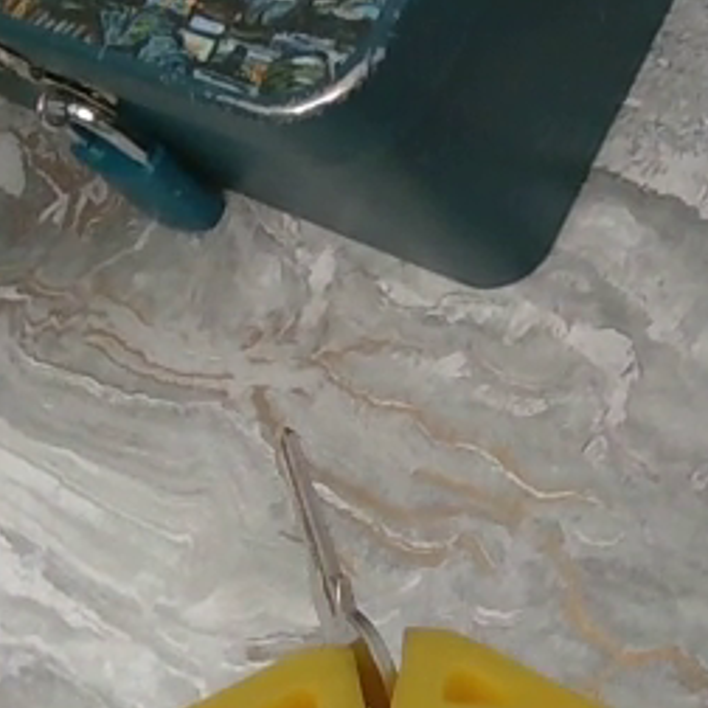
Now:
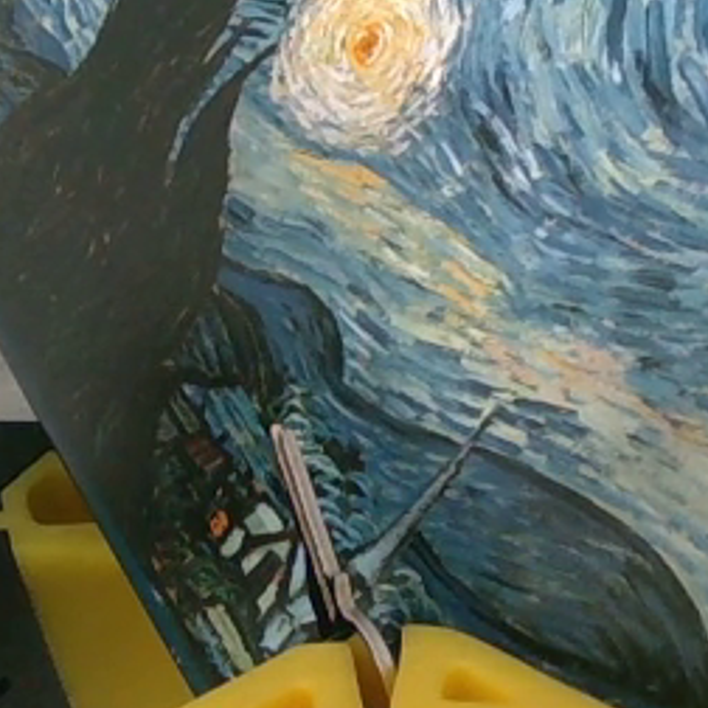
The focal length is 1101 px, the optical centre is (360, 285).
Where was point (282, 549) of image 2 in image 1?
moved
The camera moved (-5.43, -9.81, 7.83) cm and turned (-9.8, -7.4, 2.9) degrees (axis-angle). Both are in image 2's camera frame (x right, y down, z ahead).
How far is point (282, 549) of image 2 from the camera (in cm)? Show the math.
Match in image 1: it moved, so can't triangulate
Depth by eye: about 11.0 cm
